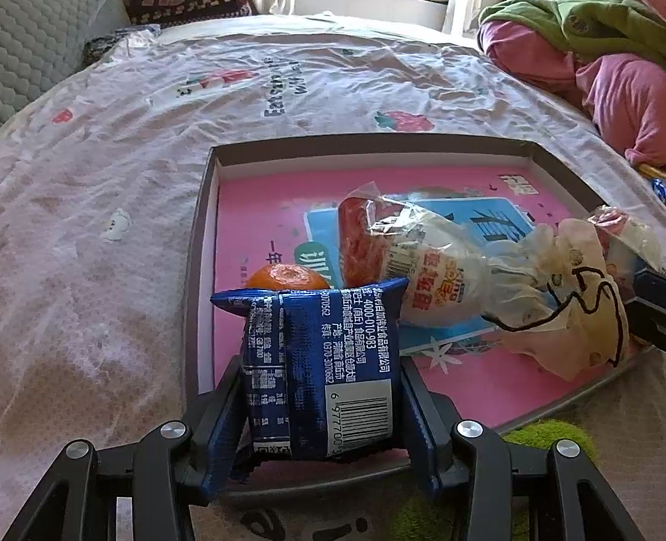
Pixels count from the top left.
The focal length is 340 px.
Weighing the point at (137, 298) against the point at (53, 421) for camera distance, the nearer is the point at (53, 421).
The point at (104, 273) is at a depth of 6.5 inches.
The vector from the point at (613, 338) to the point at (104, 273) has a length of 10.7 inches.
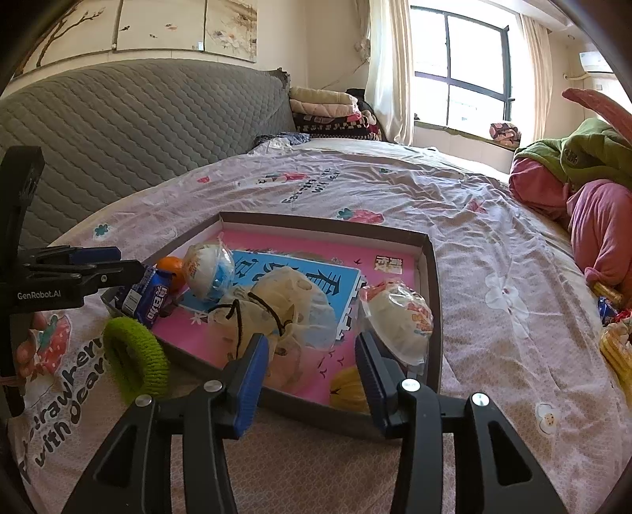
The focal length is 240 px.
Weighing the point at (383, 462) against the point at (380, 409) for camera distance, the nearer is the point at (380, 409).
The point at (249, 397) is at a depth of 3.1 inches.
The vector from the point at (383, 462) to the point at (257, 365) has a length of 3.7 inches.
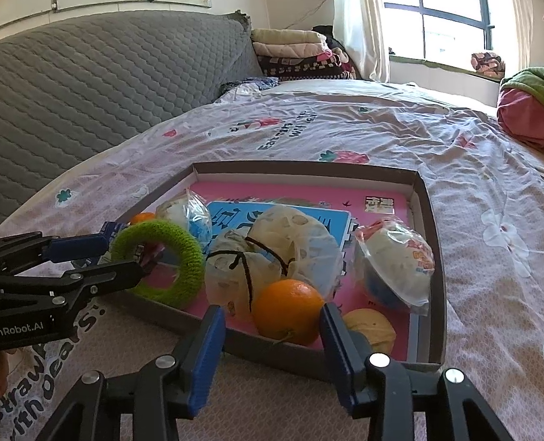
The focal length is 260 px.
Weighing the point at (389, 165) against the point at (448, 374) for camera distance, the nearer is the point at (448, 374).
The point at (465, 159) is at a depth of 13.6 inches.
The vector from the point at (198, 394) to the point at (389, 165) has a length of 14.8 inches.
